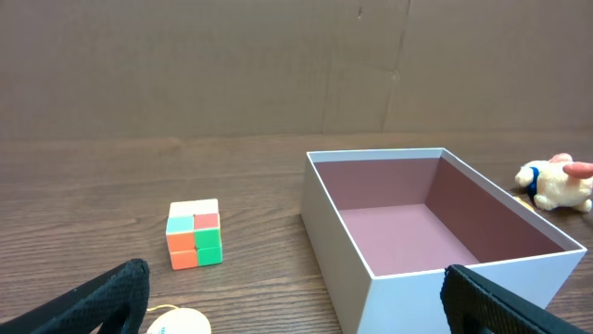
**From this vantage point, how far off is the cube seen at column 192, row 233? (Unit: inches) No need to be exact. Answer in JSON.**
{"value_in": 11}

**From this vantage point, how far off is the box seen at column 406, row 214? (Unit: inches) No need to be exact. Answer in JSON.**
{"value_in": 16}

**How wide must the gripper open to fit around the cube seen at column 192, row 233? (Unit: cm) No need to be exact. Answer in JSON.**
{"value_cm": 5}

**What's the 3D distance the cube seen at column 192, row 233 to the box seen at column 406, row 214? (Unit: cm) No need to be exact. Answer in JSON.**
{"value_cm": 28}

